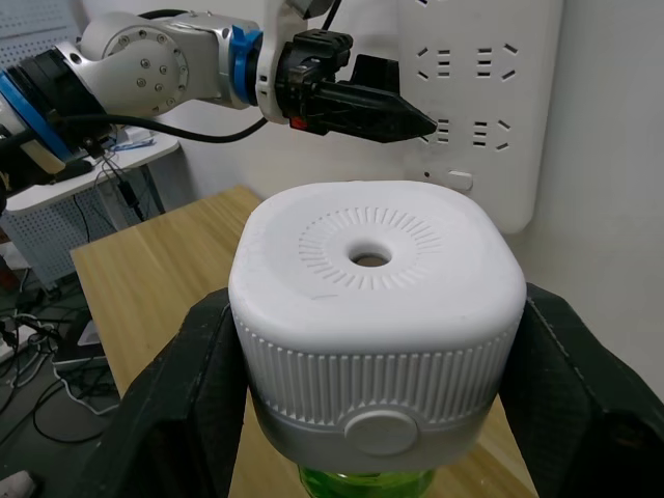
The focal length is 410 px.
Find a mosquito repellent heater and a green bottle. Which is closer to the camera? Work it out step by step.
Mosquito repellent heater: pixel (374, 322), depth ≈ 6.3 cm
Green bottle: pixel (364, 481), depth ≈ 8.4 cm
Compare the depths: 6.3 < 8.4
Closer: mosquito repellent heater
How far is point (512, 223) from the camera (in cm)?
27.3
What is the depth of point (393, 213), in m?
0.093
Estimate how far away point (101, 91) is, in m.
0.238
